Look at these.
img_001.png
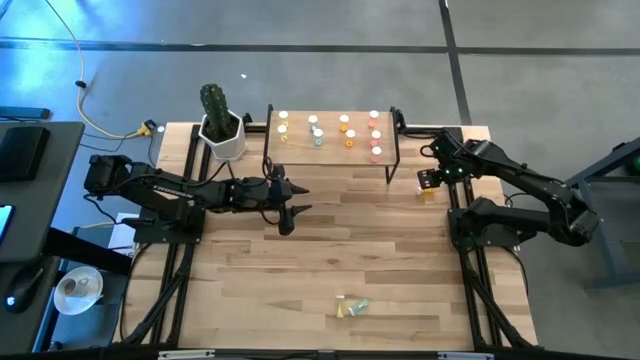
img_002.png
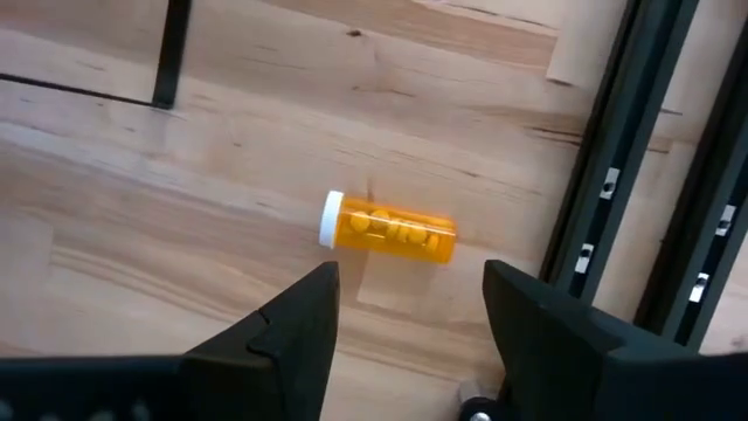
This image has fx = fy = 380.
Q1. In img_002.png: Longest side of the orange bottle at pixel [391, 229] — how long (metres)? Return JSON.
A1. {"estimate_m": 0.066}

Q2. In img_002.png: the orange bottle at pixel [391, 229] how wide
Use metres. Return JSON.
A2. {"estimate_m": 0.023}

